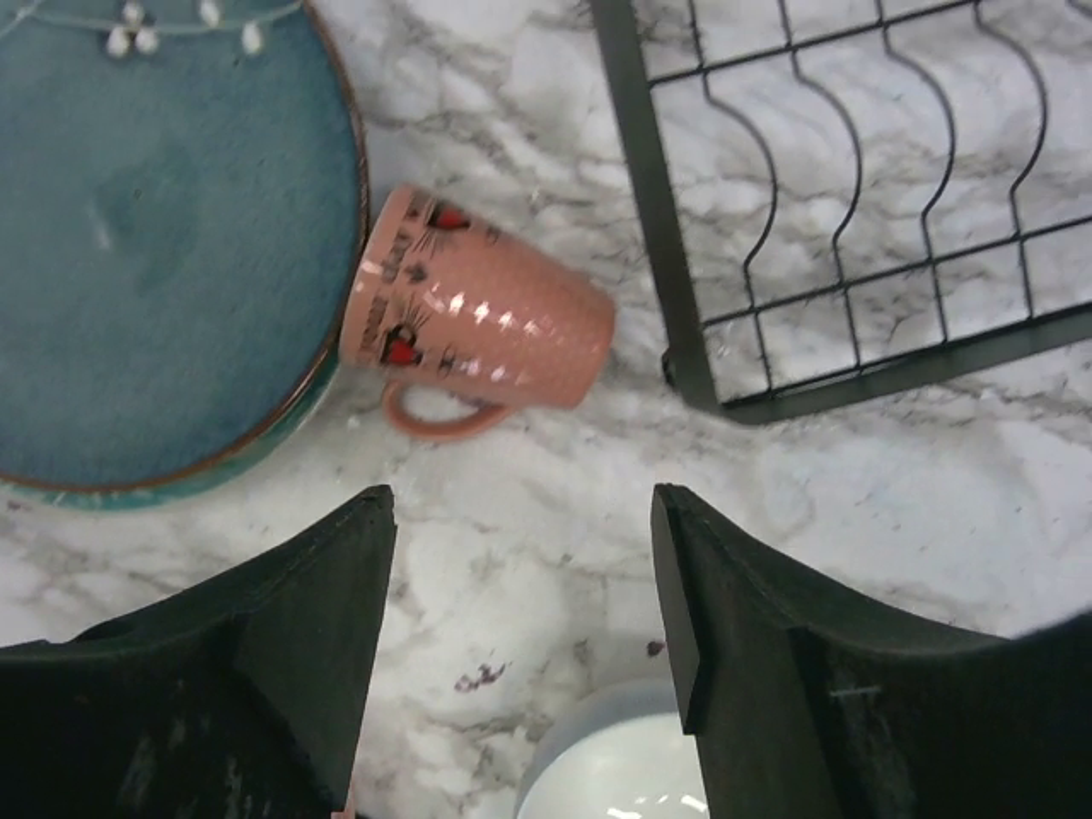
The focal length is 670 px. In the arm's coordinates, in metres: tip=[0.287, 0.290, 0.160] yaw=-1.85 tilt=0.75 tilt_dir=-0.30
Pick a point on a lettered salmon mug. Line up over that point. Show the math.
Lettered salmon mug: pixel (464, 311)
Where the gripper would land: (532, 421)
Gap right in the picture ≈ -0.020 m
Gap up in the picture ≈ 0.045 m
Picture right, in the arm's axes = (cos(yaw), sin(yaw)) = (cos(-1.85), sin(-1.85)) = (-0.276, -0.961)
Picture up, in the arm's axes = (-sin(yaw), cos(yaw)) = (0.961, -0.276)
Move = gap right × picture right + gap up × picture up = -0.020 × (-0.276, -0.961) + 0.045 × (0.961, -0.276) = (0.049, 0.007) m
Target = tip + move = (0.287, 0.290) + (0.049, 0.007) = (0.336, 0.297) m
Length of the move = √(0.049² + 0.007²) = 0.049 m
Lined up before the move (within 0.02 m)? 0.049 ≥ 0.02, so no
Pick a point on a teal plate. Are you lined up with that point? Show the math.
Teal plate: pixel (183, 200)
Where the gripper would land: (532, 421)
Gap right in the picture ≈ -0.123 m
Gap up in the picture ≈ 0.088 m
Picture right, in the arm's axes = (cos(yaw), sin(yaw)) = (cos(-1.85), sin(-1.85)) = (-0.276, -0.961)
Picture up, in the arm's axes = (-sin(yaw), cos(yaw)) = (0.961, -0.276)
Move = gap right × picture right + gap up × picture up = -0.123 × (-0.276, -0.961) + 0.088 × (0.961, -0.276) = (0.119, 0.094) m
Target = tip + move = (0.287, 0.290) + (0.119, 0.094) = (0.406, 0.384) m
Length of the move = √(0.119² + 0.094²) = 0.152 m
Lined up (within 0.02 m)? 0.152 ≥ 0.02, so no
